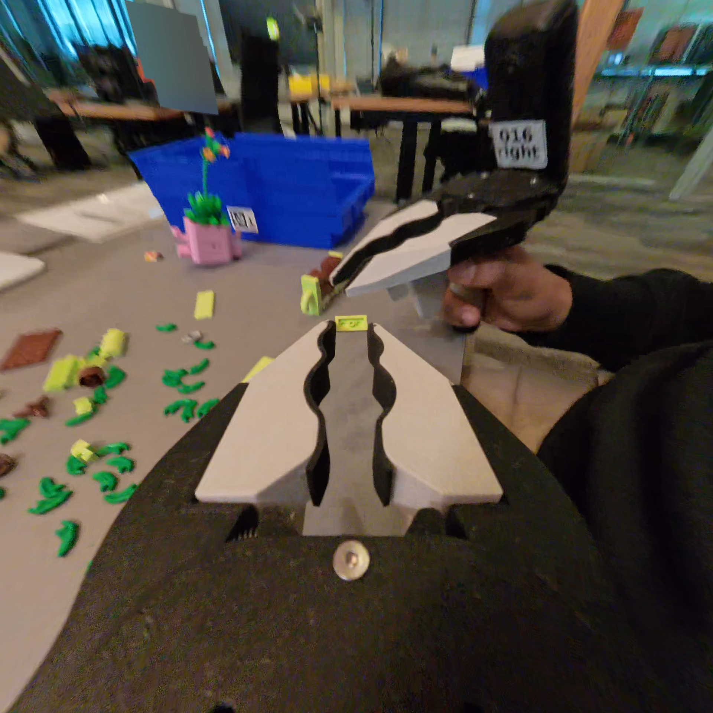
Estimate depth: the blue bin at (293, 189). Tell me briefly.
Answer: Roughly 37.2 cm from the viewpoint.
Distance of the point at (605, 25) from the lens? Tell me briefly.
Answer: 170.3 cm, roughly.
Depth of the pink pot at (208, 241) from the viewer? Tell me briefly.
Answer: About 36.4 cm from the camera.
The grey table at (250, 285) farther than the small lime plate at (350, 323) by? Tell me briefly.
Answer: Estimated 20.4 cm.
